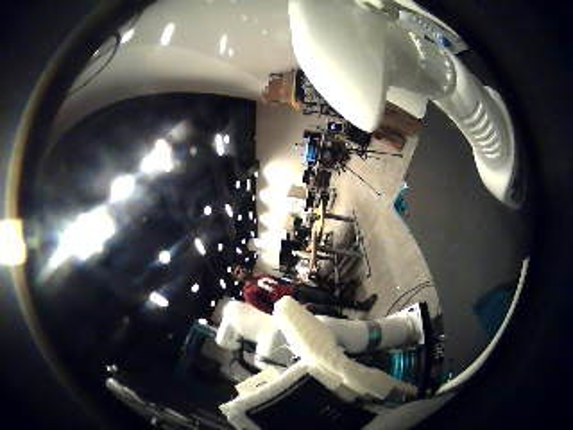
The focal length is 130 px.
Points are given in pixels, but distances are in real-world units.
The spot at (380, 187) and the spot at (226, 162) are 456cm apart.
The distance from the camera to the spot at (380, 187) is 178cm.
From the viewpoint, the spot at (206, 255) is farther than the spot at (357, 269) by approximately 223cm.
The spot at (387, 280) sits 119cm from the camera.
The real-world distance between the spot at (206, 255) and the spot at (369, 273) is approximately 474cm.
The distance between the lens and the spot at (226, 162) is 435cm.
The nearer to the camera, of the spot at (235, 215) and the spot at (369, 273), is the spot at (369, 273).
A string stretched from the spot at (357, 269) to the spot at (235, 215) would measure 491cm.
